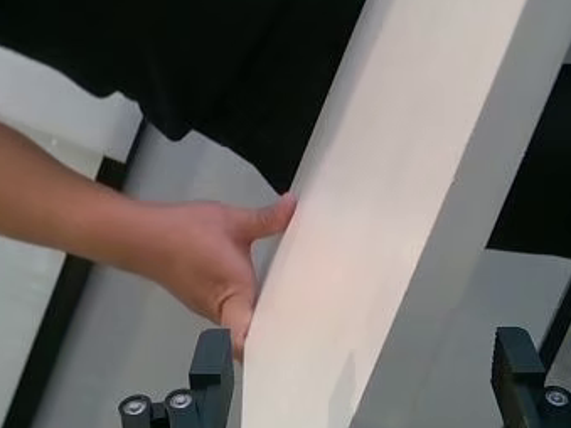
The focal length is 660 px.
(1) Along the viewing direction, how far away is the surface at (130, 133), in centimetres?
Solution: Estimated at 126.4 centimetres.
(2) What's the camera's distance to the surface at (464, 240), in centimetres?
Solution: It's 19.3 centimetres away.
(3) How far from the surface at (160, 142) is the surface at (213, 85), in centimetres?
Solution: I get 74.1 centimetres.
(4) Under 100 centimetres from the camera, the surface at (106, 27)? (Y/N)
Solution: Y
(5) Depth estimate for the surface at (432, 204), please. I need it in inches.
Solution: About 7.8 inches.
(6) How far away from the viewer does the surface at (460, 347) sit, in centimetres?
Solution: The depth is 143.1 centimetres.
